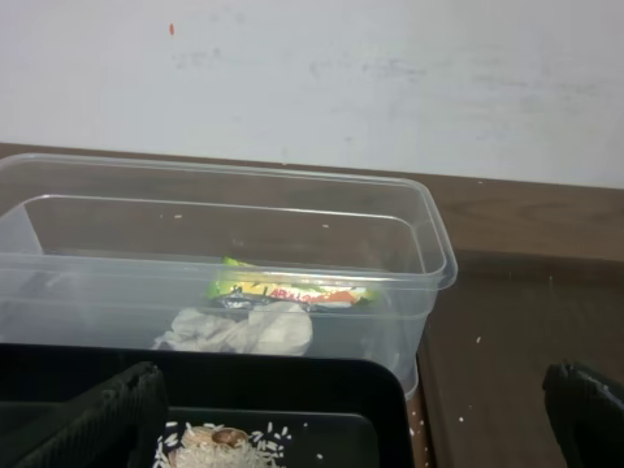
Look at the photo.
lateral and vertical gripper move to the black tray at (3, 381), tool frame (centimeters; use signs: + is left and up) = +21.1, -11.8
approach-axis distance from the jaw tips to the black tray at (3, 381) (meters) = 0.115
